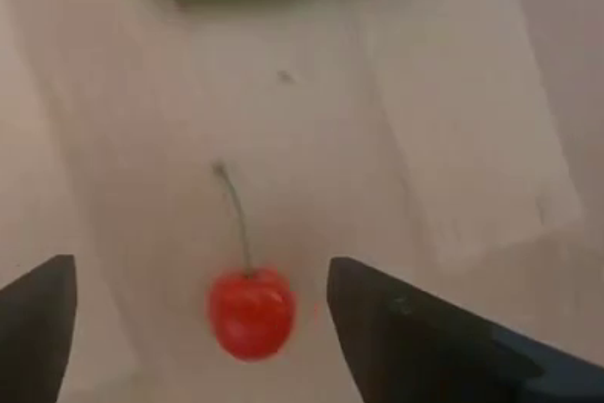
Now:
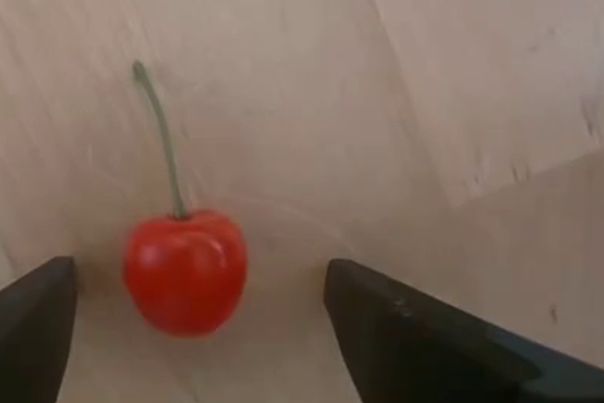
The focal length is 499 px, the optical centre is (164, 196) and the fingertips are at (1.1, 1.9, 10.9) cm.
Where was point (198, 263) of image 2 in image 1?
[262, 310]
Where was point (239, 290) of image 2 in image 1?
[290, 327]
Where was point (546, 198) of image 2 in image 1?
[508, 269]
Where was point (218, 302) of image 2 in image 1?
[275, 338]
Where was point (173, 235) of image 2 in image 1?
[245, 289]
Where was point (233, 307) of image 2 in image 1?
[285, 340]
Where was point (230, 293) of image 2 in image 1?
[284, 331]
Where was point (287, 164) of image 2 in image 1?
[322, 234]
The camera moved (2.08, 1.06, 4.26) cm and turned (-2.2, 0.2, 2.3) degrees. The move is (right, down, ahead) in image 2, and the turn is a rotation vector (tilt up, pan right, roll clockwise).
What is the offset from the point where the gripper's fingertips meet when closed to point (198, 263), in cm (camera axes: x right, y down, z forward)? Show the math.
In image 1: (262, 310)
Lens distortion: small
Corrected for the turn = (262, 310) rotated by (2.2, -0.2, -2.3) degrees = (264, 286)
Shift in x = 264 - 198 = 66 px
Pixels from centre = 264 - 164 = 100 px
Depth = (focal length * move right - pixels from centre * move ahead) / shift = (499 * 2.08 - 100 * 4.26) / 66 = (1037.92 - 426) / 66 = 611.92 / 66 = 9.3 cm
Right of the camera = (x - centre x) * depth / focal length = (198 - 164) * 9.3 / 499 = 0.6 cm
Down from the camera = (y - centre y) * depth / focal length = (263 - 196) * 9.3 / 499 = 1.2 cm
From the fingertips = (right, down, depth) - fingertips = (0.6, 1.2, 9.3) - (1.1, 1.9, 10.9) = (-0.5, -0.7, -1.6) cm
Would closing now pinch that exact spot? maybe
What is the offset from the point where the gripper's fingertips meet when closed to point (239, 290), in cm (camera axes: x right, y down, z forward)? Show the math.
In image 1: (290, 327)
Lens distortion: small
Corrected for the turn = (290, 327) rotated by (2.2, -0.2, -2.3) degrees = (292, 302)
Shift in x = 292 - 239 = 53 px
Pixels from centre = 292 - 164 = 128 px
Depth = (focal length * move right - pixels from centre * move ahead) / shift = (499 * 2.08 - 128 * 4.26) / 53 = (1037.92 - 545.28) / 53 = 492.64 / 53 = 9.3 cm
Right of the camera = (x - centre x) * depth / focal length = (239 - 164) * 9.3 / 499 = 1.4 cm
Down from the camera = (y - centre y) * depth / focal length = (290 - 196) * 9.3 / 499 = 1.8 cm
From the fingertips = (right, down, depth) - fingertips = (1.4, 1.8, 9.3) - (1.1, 1.9, 10.9) = (0.3, -0.1, -1.6) cm
Would closing now pinch that exact spot? yes
